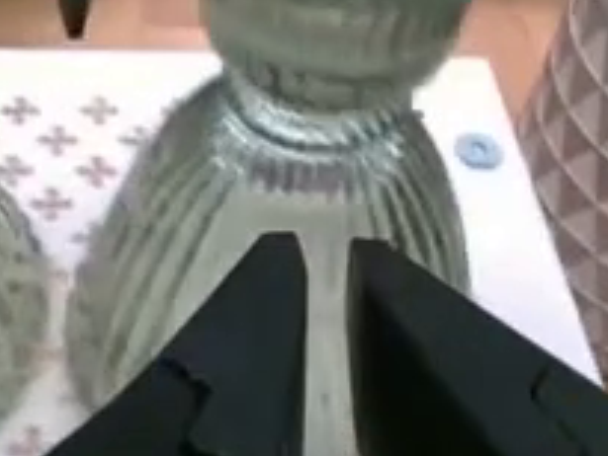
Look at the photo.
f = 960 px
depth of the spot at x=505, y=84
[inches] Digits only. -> 17.6
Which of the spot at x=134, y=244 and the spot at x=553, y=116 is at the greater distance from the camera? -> spot at x=553, y=116
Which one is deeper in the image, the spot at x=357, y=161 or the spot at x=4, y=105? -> spot at x=4, y=105
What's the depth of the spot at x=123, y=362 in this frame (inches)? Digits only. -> 5.6
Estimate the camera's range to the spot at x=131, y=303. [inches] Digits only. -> 5.5
